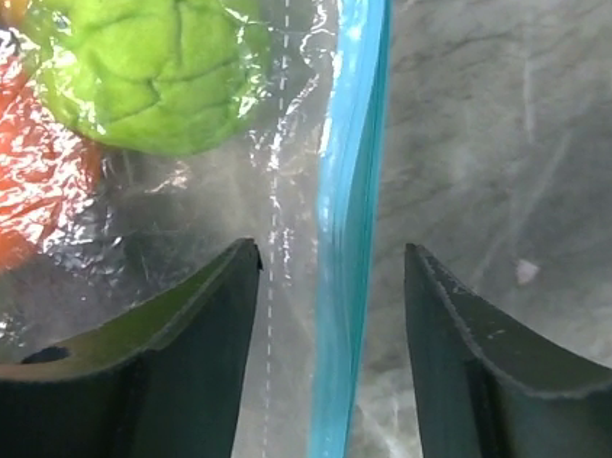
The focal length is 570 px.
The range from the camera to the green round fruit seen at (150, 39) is 15 cm.
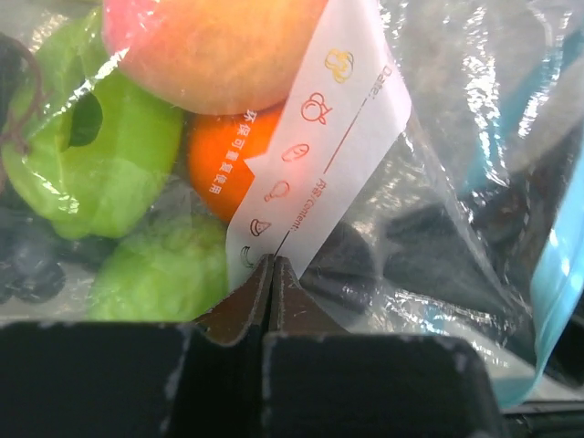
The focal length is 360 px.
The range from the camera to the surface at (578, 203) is 13 cm.
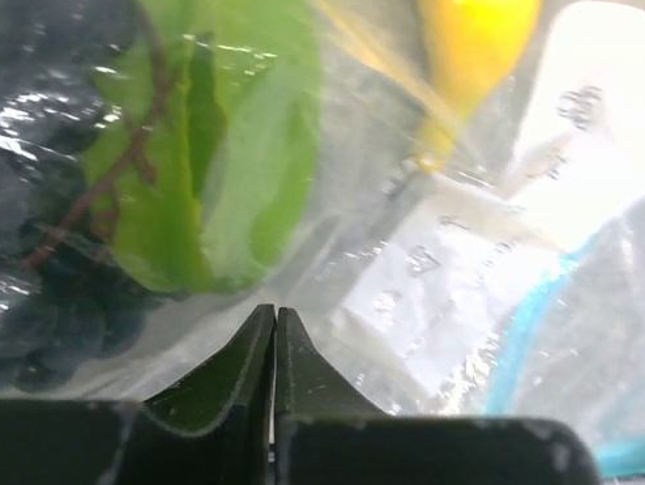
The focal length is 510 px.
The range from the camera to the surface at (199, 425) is 7 cm.
